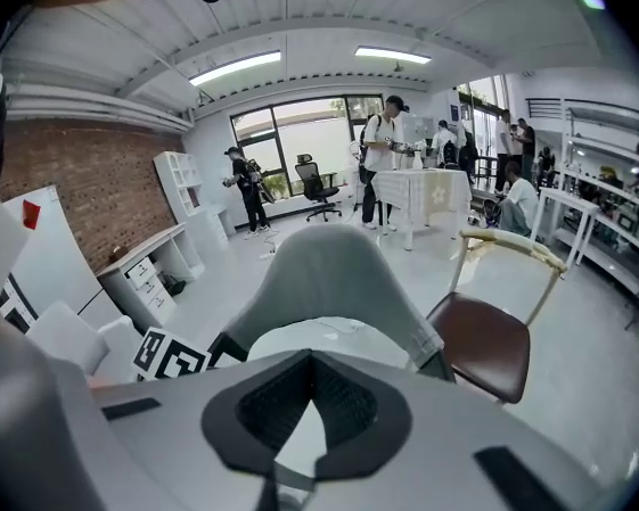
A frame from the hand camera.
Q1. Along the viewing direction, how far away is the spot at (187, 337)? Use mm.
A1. 1118

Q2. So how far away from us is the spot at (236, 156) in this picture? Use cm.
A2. 244.6

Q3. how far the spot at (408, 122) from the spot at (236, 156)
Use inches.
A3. 136.0

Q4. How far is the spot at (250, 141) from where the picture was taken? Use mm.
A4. 3222

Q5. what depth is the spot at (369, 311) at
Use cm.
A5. 40.5

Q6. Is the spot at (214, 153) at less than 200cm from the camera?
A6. No.

